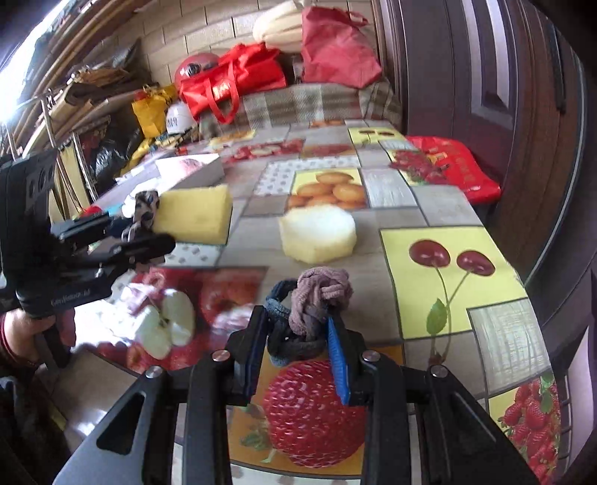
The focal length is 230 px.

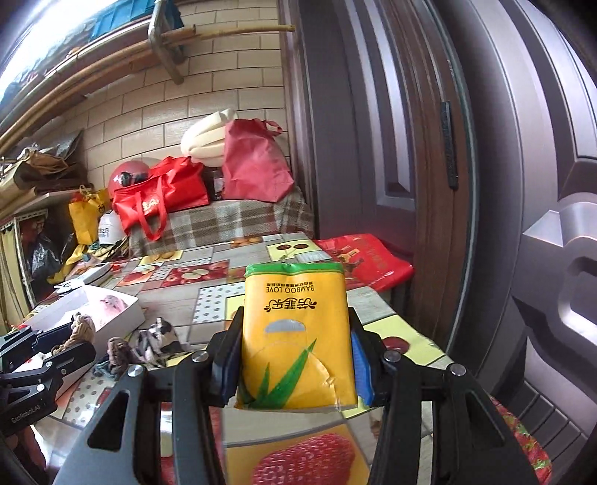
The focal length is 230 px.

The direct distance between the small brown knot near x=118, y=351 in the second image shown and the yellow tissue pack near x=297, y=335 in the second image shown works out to 257 millimetres.
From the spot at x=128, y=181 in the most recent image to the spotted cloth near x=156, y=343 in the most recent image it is 898 millimetres.
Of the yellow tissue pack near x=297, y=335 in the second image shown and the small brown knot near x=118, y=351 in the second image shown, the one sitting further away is the small brown knot.
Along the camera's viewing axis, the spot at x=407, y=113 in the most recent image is 495 millimetres out.
